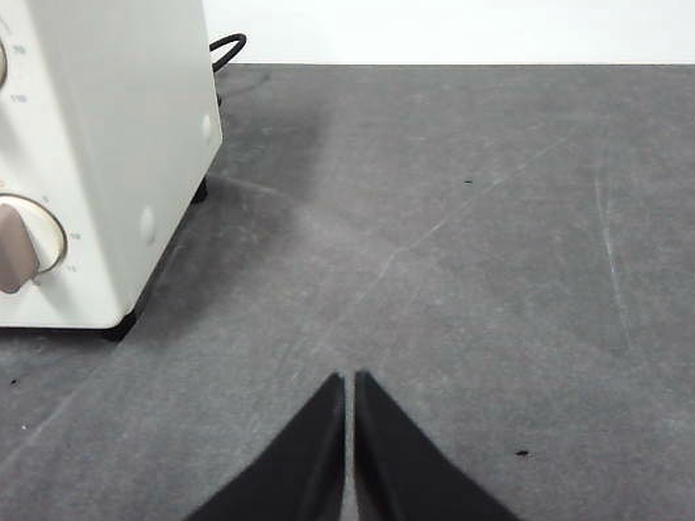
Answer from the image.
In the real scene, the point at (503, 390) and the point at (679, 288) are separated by 14.0 cm, point to point.
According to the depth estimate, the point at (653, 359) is 29.7 cm from the camera.
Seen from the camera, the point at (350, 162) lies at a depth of 48.3 cm.
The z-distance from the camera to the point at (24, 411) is 27.2 cm.
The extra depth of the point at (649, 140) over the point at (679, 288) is 16.9 cm.
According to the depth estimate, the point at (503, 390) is 28.1 cm from the camera.
